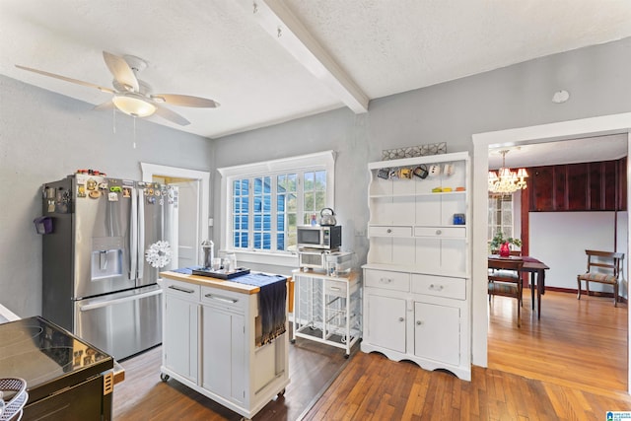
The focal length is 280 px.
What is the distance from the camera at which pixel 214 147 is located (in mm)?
4566

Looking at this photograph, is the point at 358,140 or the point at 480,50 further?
the point at 358,140

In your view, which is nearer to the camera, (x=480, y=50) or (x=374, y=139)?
(x=480, y=50)

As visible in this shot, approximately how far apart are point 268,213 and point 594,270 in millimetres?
5714

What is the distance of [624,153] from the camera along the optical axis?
14.6 feet

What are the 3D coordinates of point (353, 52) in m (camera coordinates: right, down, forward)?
(0.31, -1.27, 2.25)

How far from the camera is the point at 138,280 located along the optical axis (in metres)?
2.84

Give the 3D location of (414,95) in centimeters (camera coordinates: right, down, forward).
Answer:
(103, -120, 290)

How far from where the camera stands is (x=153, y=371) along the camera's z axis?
8.11 feet

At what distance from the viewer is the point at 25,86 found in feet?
8.84

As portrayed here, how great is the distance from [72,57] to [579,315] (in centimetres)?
653

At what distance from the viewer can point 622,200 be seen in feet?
15.0

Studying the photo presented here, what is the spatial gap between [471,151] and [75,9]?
320 cm

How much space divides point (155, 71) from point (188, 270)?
179 cm

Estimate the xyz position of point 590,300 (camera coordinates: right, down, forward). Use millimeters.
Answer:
(4554, 1488, 4617)

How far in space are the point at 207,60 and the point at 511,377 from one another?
3.73 metres

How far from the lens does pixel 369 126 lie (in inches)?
125

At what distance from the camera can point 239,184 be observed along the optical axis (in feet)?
14.5

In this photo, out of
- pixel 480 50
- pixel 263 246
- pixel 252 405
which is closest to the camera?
pixel 252 405

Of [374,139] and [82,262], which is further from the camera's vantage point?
[374,139]

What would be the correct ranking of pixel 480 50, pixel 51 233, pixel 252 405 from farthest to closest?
pixel 51 233, pixel 480 50, pixel 252 405

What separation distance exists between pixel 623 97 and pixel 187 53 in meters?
3.38

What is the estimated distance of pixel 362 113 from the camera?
321cm
